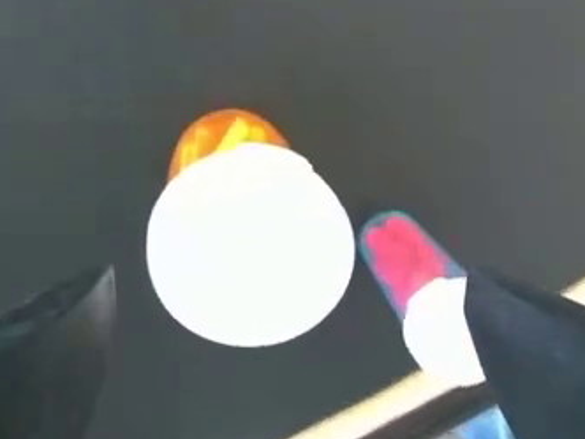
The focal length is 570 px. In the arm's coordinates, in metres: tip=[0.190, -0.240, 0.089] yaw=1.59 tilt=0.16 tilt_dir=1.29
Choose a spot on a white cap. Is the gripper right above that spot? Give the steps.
White cap: at (249, 242)
Spot straight below the gripper: (265, 226)
Offset right in the picture ≈ -0.004 m
Offset up in the picture ≈ -0.004 m
Picture right, in the arm's axes = (cos(yaw), sin(yaw)) = (cos(1.59), sin(1.59)) = (-0.019, 1.000)
Picture up, in the arm's axes = (-sin(yaw), cos(yaw)) = (-1.000, -0.019)
Move = offset right × picture right + offset up × picture up = -0.004 × (-0.019, 1.000) + (-0.004) × (-1.000, -0.019) = (0.004, -0.004) m
Goal = tip + move = (0.190, -0.240) + (0.004, -0.004) = (0.194, -0.244) m
Distance to move = √(0.004² + (-0.004)²) = 0.006 m
Lined up (within 0.02 m)? 0.006 < 0.02, so yes
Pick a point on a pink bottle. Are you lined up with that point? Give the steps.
Pink bottle: at (404, 277)
Spot straight below the gripper: (265, 226)
Offset right in the picture ≈ 0.043 m
Offset up in the picture ≈ -0.025 m
Picture right, in the arm's axes = (cos(yaw), sin(yaw)) = (cos(1.59), sin(1.59)) = (-0.019, 1.000)
Picture up, in the arm's axes = (-sin(yaw), cos(yaw)) = (-1.000, -0.019)
Move = offset right × picture right + offset up × picture up = 0.043 × (-0.019, 1.000) + (-0.025) × (-1.000, -0.019) = (0.024, 0.043) m
Goal = tip + move = (0.190, -0.240) + (0.024, 0.043) = (0.214, -0.197) m
Distance to move = √(0.024² + 0.043²) = 0.049 m
Lined up (within 0.02 m)? 0.049 ≥ 0.02, so no
